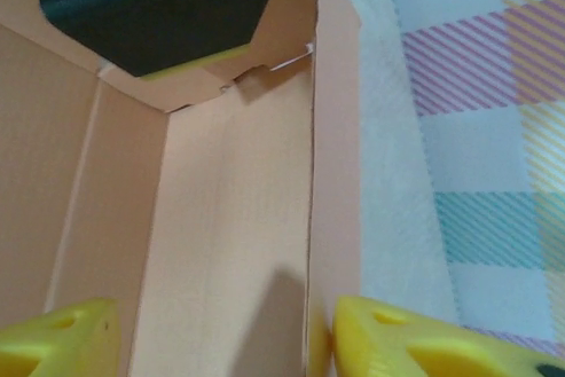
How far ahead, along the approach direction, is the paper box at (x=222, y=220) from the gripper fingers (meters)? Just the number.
0.079
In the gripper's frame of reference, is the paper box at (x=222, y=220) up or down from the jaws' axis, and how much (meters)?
0.030 down
